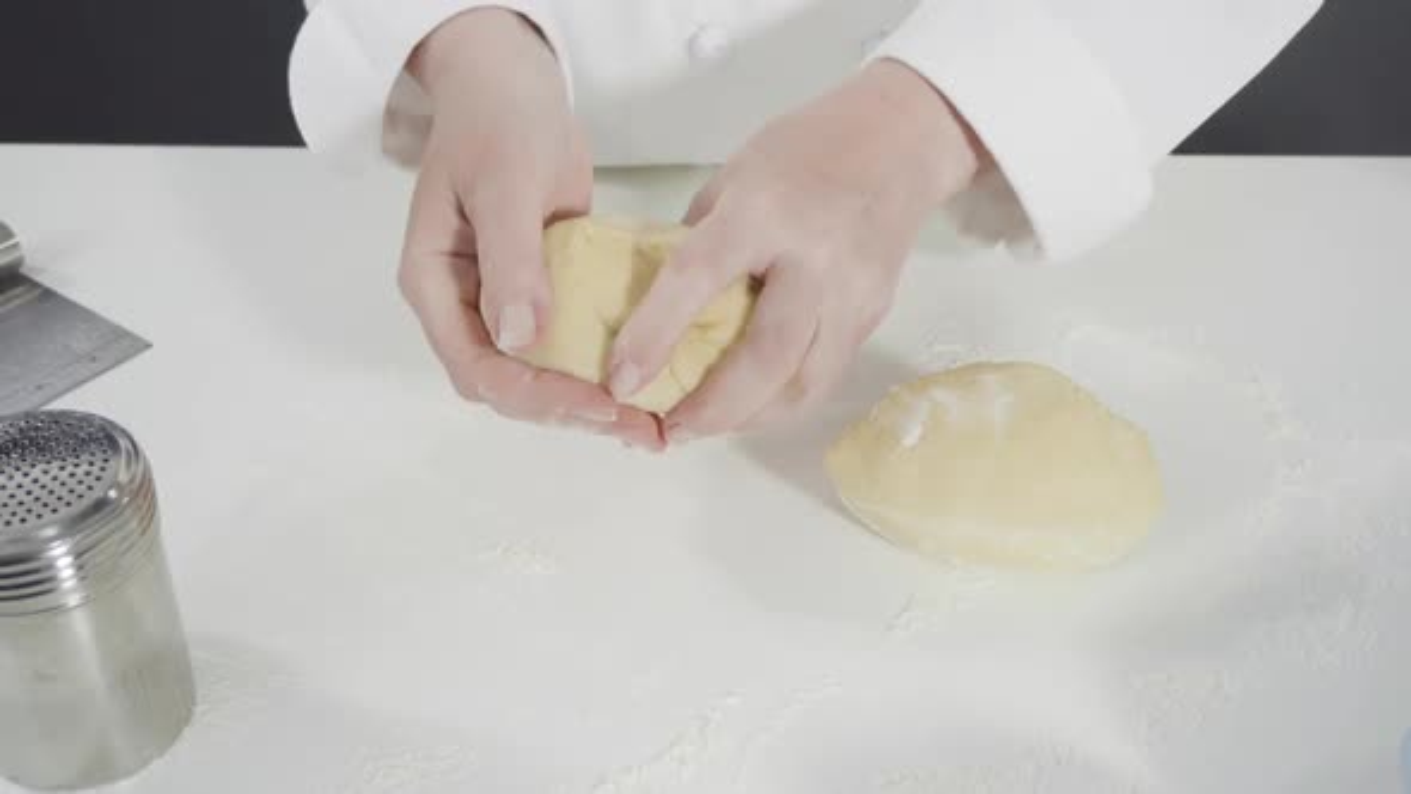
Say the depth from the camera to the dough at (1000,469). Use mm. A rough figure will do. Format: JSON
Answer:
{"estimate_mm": 831}
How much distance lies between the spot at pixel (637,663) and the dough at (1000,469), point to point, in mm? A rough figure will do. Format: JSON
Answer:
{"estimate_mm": 159}
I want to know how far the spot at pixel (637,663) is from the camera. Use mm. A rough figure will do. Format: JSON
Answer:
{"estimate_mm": 805}
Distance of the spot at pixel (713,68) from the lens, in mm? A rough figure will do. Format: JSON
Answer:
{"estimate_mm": 978}
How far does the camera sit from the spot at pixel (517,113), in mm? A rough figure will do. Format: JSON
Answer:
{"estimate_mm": 846}
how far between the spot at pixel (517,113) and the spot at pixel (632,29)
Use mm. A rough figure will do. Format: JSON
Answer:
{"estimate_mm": 140}
